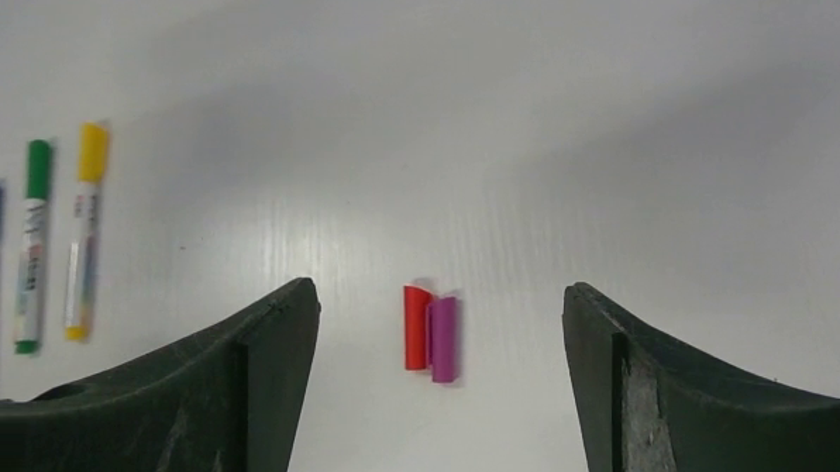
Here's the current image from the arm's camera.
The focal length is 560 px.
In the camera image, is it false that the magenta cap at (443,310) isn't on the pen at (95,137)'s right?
Yes.
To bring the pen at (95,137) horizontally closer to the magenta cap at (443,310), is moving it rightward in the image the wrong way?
No.
